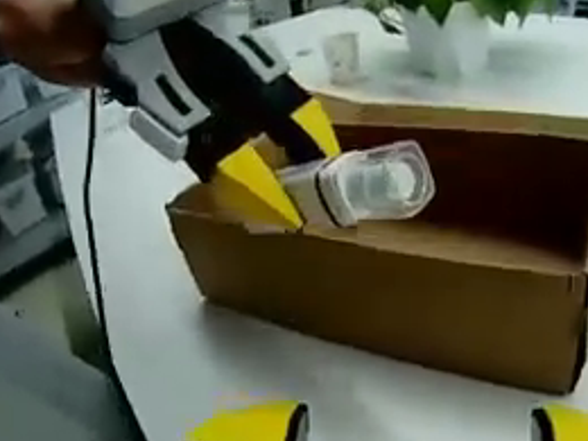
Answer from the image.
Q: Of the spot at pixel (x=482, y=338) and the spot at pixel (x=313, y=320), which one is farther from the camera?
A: the spot at pixel (x=313, y=320)
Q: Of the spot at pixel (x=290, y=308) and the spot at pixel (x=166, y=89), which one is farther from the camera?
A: the spot at pixel (x=290, y=308)
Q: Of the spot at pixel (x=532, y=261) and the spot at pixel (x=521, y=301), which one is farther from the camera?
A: the spot at pixel (x=532, y=261)
